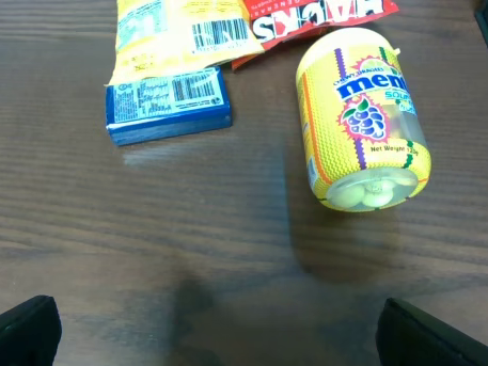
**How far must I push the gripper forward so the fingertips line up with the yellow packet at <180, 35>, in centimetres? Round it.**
Roughly 19 cm

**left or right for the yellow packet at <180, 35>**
Left

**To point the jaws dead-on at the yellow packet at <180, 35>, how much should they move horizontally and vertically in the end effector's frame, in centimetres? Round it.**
Left 2 cm, up 6 cm

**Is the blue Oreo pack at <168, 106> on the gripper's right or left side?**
Left

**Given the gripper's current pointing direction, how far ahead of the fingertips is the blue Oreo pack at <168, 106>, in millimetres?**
Roughly 145 mm

